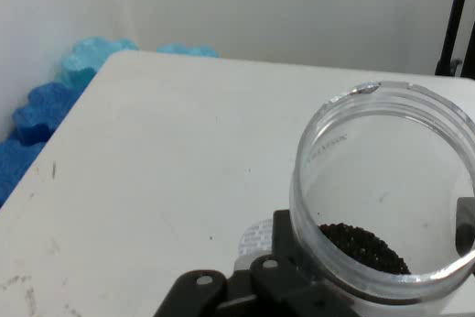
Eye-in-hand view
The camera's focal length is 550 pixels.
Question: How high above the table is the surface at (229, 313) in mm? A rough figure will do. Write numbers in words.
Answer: Three hundred sixty-four millimetres.

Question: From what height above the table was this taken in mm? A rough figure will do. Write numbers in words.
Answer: Four hundred eighty-three millimetres.

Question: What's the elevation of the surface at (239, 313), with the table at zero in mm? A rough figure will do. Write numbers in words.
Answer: Three hundred sixty-three millimetres.

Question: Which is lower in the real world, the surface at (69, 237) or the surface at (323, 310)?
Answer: The surface at (69, 237).

